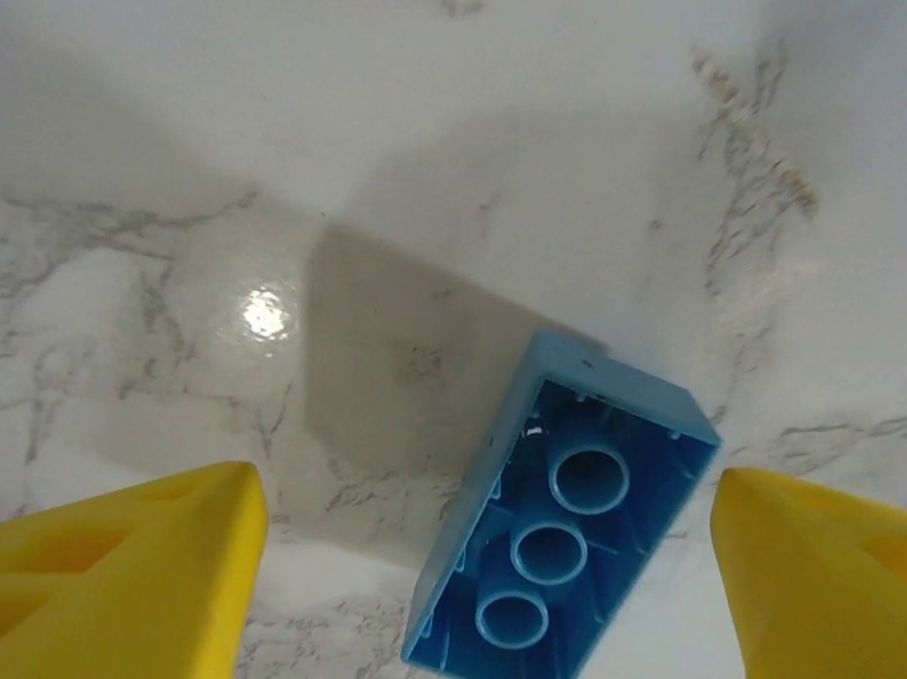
hand lateral shift for the oblong blue lego near x=561, y=520 (inches; count left as positive) = -0.5
